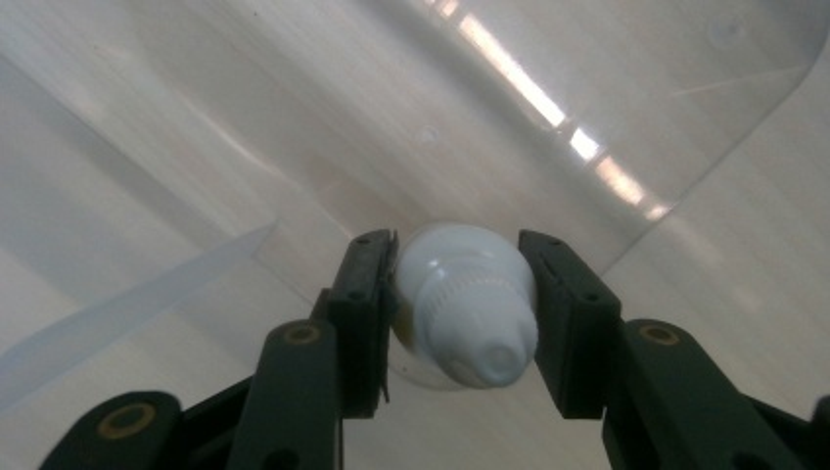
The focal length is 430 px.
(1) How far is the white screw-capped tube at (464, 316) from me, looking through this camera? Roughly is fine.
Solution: 7 cm.
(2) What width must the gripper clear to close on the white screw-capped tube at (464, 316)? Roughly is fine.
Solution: 3 cm.
